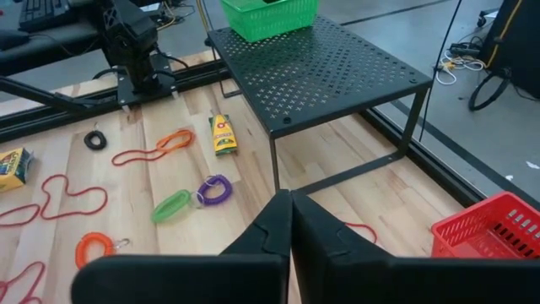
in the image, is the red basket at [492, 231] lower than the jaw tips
yes

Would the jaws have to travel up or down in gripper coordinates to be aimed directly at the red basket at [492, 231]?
down

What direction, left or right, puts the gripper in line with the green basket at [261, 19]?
left

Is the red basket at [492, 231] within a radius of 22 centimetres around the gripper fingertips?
no

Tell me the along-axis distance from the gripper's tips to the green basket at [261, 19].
about 38 centimetres

